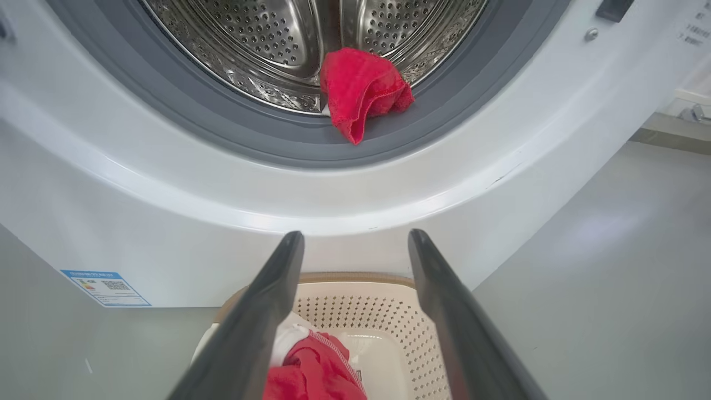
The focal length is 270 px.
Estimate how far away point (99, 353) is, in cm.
34.1
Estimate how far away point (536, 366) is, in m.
0.422
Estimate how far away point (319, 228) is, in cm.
28.2
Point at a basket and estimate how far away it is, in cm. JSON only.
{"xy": [359, 306], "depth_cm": 38.4}
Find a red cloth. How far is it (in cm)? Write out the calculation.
Position in the image: (369, 92)
Edge pixels: (329, 108), (391, 63)
Size in pixels = √((391 − 329)² + (108 − 63)²) = 77 px
Physical size ≈ 6.7 cm
Depth = focal length × physical size ÷ size in pixels = 270 × 6.7 ÷ 77 = 23.5 cm
